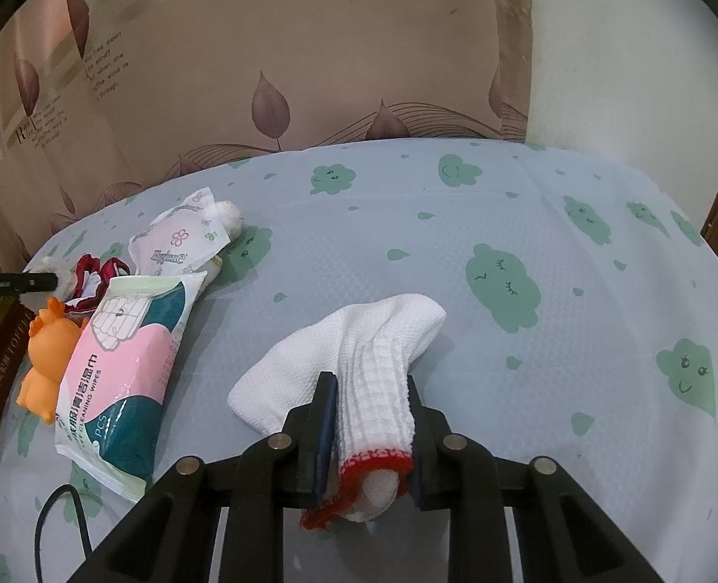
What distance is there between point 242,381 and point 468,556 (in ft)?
0.376

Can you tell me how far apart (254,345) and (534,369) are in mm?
146

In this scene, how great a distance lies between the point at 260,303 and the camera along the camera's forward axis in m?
0.180

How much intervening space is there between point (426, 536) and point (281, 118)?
419mm

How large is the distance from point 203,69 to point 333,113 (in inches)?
7.13

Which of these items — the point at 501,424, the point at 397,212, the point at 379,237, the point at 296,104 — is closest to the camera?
the point at 501,424

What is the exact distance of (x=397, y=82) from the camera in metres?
0.284

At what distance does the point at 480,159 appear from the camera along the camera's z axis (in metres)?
0.287

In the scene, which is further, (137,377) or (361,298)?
(361,298)

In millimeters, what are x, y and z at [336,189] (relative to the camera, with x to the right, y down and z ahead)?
(-21, -94, 271)

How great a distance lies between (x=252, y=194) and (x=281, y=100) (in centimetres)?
14.1

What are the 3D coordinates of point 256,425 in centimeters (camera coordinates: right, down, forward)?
(-4.4, 5.6, 11.5)

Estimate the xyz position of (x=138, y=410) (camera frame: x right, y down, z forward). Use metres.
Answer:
(-0.105, 0.055, 0.108)

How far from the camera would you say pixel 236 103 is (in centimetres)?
31.5

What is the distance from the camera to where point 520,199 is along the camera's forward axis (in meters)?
0.230

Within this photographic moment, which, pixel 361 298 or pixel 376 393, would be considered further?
pixel 361 298

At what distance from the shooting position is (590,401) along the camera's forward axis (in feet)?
0.355

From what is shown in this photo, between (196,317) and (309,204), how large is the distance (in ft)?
0.445

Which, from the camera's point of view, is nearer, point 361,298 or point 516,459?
point 516,459

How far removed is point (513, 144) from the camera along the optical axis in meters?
0.313

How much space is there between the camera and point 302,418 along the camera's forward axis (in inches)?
3.50

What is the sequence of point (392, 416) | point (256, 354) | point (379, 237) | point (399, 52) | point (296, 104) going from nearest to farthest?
point (392, 416), point (256, 354), point (379, 237), point (399, 52), point (296, 104)

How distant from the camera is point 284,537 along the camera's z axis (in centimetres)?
8.8
